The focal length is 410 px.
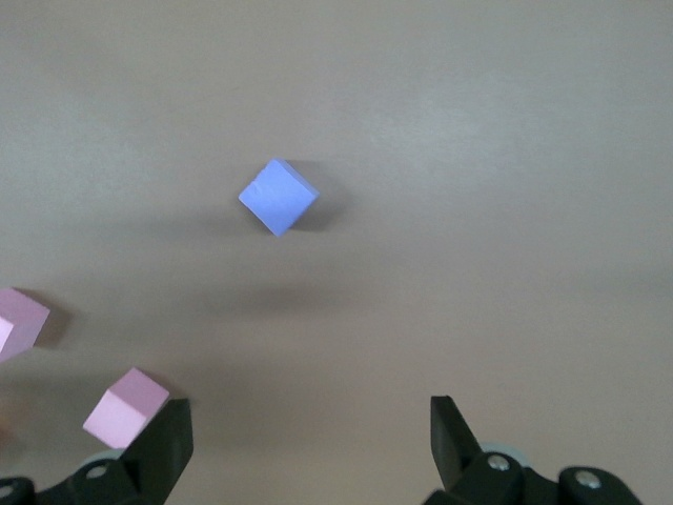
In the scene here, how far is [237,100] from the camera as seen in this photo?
0.462m

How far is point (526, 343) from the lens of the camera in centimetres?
49.4

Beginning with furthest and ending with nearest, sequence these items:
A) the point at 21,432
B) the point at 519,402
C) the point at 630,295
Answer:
the point at 21,432
the point at 519,402
the point at 630,295

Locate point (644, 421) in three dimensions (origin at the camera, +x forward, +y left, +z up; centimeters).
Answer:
(50.3, -38.0, -20.9)

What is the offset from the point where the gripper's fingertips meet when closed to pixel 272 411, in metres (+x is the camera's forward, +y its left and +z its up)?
(0.375, 0.077, -0.150)

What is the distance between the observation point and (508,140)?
1.472 feet

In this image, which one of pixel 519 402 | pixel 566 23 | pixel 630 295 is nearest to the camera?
pixel 566 23

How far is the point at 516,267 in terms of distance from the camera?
47.7cm

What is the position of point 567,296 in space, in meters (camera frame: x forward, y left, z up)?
(0.479, -0.270, -0.050)

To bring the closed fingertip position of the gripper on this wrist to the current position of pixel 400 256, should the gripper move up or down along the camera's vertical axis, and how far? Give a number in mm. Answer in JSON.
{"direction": "up", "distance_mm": 57}

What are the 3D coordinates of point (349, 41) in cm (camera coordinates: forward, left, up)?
(44.0, -1.1, 23.1)

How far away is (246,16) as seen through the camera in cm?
44.3

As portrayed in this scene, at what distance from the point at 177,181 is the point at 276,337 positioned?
0.226 metres

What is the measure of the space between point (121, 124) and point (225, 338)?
0.288 metres

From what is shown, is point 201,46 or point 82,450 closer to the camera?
point 201,46

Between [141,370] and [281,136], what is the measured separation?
36.0cm

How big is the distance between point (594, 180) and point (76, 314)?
25.85 inches

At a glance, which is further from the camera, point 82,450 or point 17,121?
point 82,450

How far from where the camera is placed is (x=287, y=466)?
1.820ft

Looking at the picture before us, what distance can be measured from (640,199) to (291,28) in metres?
0.431

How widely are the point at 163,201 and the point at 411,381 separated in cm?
38.0

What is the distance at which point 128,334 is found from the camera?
53.1cm

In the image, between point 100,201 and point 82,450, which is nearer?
point 100,201

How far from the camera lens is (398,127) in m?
0.455

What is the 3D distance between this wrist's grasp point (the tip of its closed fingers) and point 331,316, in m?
0.342

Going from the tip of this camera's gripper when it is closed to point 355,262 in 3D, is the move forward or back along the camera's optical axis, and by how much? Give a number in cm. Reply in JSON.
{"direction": "forward", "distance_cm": 32.6}

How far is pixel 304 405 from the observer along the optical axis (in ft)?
1.750
